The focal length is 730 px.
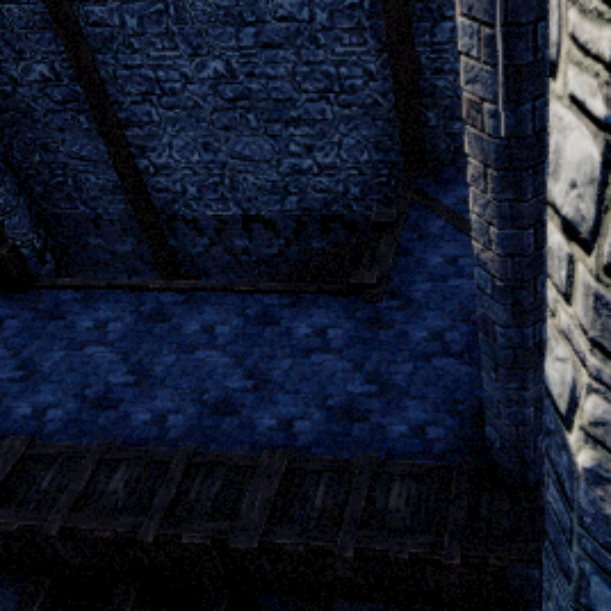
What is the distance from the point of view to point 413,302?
948 cm

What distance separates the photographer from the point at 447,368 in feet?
27.8

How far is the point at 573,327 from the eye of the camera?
3.22 m

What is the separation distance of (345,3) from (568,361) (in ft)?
28.3

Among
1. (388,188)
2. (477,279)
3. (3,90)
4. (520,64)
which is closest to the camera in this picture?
(520,64)

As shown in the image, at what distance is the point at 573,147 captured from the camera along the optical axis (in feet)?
8.90

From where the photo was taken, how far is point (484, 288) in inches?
223

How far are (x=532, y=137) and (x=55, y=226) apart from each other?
40.7 feet

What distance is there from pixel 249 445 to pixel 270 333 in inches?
70.0

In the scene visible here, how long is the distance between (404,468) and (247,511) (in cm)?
160

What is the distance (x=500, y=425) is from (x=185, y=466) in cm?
344

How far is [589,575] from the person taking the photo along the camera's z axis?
13.5 ft

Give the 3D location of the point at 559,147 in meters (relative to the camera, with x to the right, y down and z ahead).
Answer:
(1.05, -0.66, 2.87)

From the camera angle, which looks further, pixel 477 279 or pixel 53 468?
pixel 53 468

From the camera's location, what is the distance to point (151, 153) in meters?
13.5

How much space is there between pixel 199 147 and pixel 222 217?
57.5 inches

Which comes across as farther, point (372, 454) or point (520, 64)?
point (372, 454)

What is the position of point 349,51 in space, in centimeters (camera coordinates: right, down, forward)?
(74, -386, 1111)

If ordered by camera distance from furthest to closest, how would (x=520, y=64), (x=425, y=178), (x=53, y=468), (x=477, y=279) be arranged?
(x=425, y=178) → (x=53, y=468) → (x=477, y=279) → (x=520, y=64)

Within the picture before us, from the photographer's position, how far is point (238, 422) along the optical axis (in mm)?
8554

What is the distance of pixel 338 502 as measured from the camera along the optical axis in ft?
24.3

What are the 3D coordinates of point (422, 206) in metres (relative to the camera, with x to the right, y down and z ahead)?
(1.86, -1.54, 11.13)
